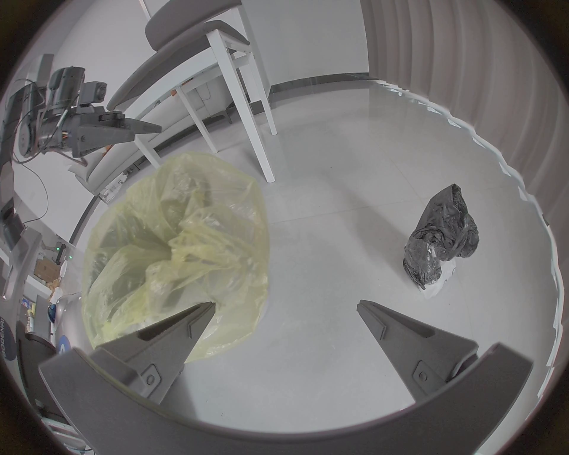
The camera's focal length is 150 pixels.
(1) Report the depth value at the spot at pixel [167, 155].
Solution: 113 centimeters
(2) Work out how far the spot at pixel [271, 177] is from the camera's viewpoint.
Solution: 46 centimeters
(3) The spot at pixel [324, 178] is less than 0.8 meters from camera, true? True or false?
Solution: true
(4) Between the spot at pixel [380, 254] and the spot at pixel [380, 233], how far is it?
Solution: 5 centimeters
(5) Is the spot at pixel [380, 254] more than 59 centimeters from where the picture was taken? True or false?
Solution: false
